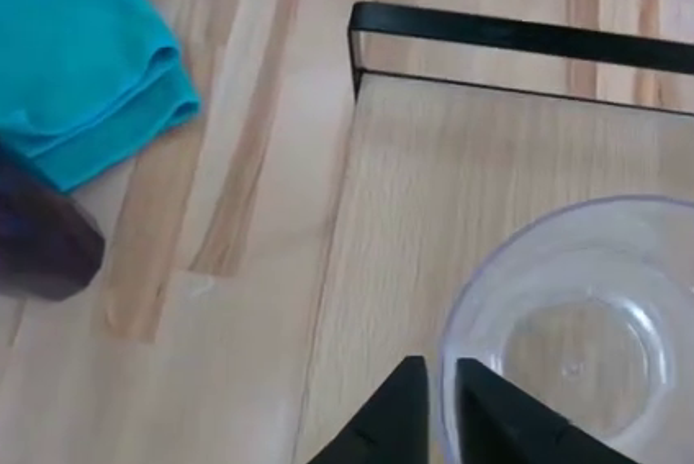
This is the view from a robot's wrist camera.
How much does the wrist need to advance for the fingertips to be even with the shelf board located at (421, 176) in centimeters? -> 10.6 cm
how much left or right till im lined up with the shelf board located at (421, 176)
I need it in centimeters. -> 0.4 cm left
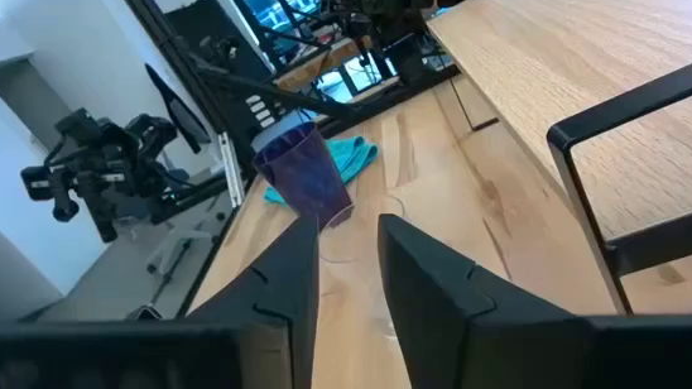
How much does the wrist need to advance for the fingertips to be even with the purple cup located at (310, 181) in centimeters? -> 33.2 cm
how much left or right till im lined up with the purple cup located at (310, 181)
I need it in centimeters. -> 2.2 cm left
